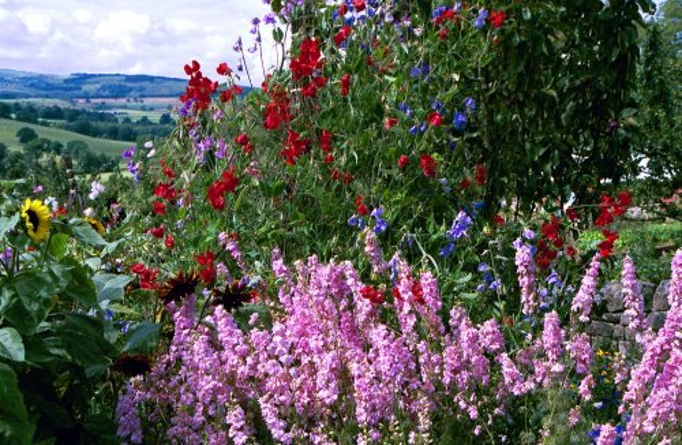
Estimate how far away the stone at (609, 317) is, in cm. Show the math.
Endpoints: (600, 318), (619, 322)
True size ≈ 12.5 cm
Size in the image = √((619 - 600)² + (322 - 318)²) = 19 px
Focal length ≈ 860 px
Distance = focal length · true size / size in the image = 860 · 12.5 / 19 = 565.8 cm
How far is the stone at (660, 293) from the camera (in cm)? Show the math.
Endpoints: (661, 281), (660, 311)
True size ≈ 18.8 cm
Size in the image = √((661 - 660)² + (311 - 281)²) = 30 px
Distance = focal length · true size / size in the image = 860 · 18.8 / 30 = 538.9 cm
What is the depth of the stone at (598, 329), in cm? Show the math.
Endpoints: (586, 328), (614, 329)
True size ≈ 17.6 cm
Size in the image = √((614 - 586)² + (329 - 328)²) = 28 px
Distance = focal length · true size / size in the image = 860 · 17.6 / 28 = 540.6 cm
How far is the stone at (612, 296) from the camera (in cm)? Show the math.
Endpoints: (610, 282), (614, 312)
True size ≈ 18.9 cm
Size in the image = √((614 - 610)² + (312 - 282)²) = 30 px
Distance = focal length · true size / size in the image = 860 · 18.9 / 30 = 541.8 cm
